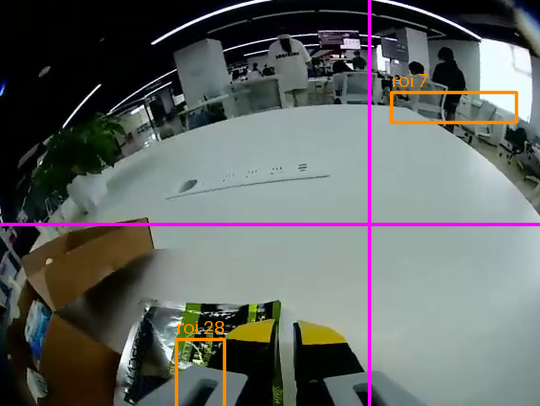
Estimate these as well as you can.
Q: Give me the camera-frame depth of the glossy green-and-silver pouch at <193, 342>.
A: 12.9 centimeters
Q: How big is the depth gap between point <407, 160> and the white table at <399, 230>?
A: 11.3 centimeters
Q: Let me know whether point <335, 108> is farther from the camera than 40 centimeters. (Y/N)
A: Y
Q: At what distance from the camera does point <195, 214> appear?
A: 28.3 centimeters
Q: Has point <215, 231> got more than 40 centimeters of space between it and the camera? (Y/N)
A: N
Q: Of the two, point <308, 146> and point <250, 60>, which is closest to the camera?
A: Point <308, 146>
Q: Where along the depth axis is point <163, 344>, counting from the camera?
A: 12.9 centimeters
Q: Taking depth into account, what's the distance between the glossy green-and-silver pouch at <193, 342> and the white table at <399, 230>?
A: 22.7 centimeters
